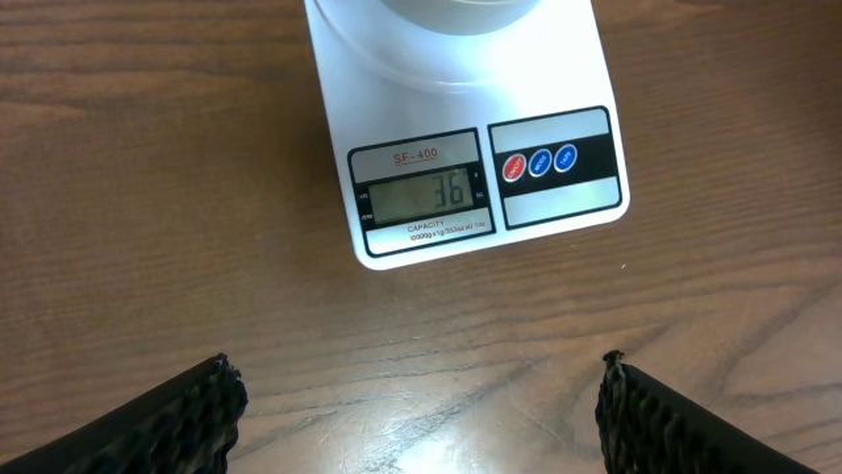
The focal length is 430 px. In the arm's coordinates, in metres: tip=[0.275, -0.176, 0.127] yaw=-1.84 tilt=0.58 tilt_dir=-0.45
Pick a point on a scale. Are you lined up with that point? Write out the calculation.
Scale: pixel (453, 132)
Spot straight below the gripper: (391, 328)
Offset right in the image ≈ 0.028 m
Offset up in the image ≈ 0.101 m
Image right, in the arm's axes = (cos(yaw), sin(yaw)) = (cos(-1.84), sin(-1.84)) = (-0.266, -0.964)
Image up, in the arm's axes = (-sin(yaw), cos(yaw)) = (0.964, -0.266)
Move = offset right × image right + offset up × image up = 0.028 × (-0.266, -0.964) + 0.101 × (0.964, -0.266) = (0.090, -0.054) m
Goal = tip + move = (0.275, -0.176) + (0.090, -0.054) = (0.365, -0.230) m
Length of the move = √(0.090² + (-0.054)²) = 0.105 m
Lined up (within 0.02 m)? 0.105 ≥ 0.02, so no
